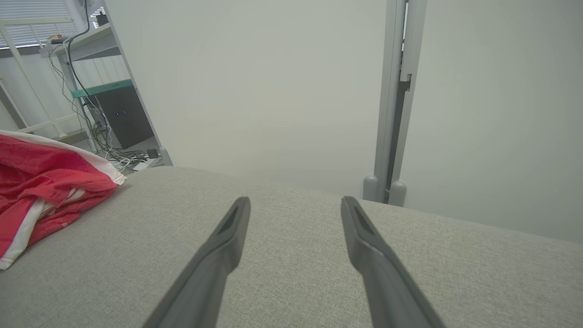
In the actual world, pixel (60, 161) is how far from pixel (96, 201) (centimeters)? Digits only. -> 9.0
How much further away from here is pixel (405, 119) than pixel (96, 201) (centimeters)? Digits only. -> 11.6
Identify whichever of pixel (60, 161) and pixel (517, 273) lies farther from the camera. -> pixel (60, 161)
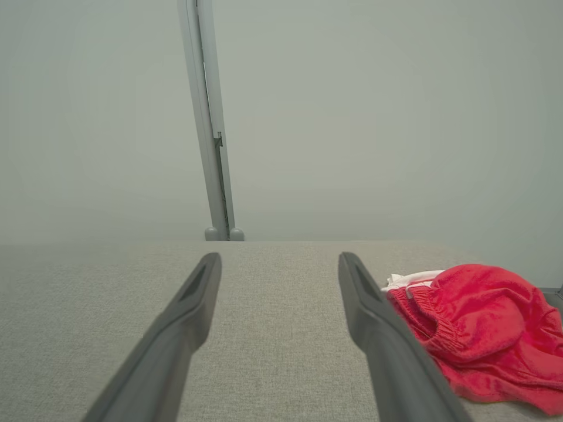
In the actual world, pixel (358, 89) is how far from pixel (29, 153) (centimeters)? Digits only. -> 85.4
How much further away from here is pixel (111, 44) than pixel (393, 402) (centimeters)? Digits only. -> 59.5
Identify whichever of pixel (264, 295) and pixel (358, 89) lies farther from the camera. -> pixel (358, 89)
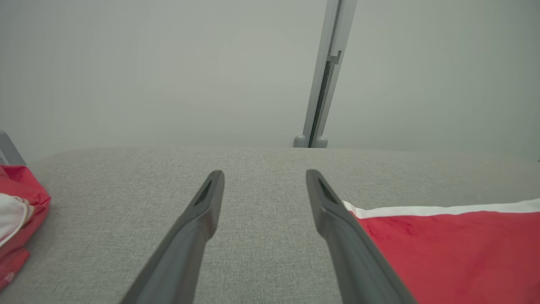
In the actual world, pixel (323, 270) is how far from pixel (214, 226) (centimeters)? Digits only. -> 13.4
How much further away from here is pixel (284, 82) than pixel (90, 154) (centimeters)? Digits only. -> 28.3
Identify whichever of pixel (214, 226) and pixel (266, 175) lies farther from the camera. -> pixel (266, 175)
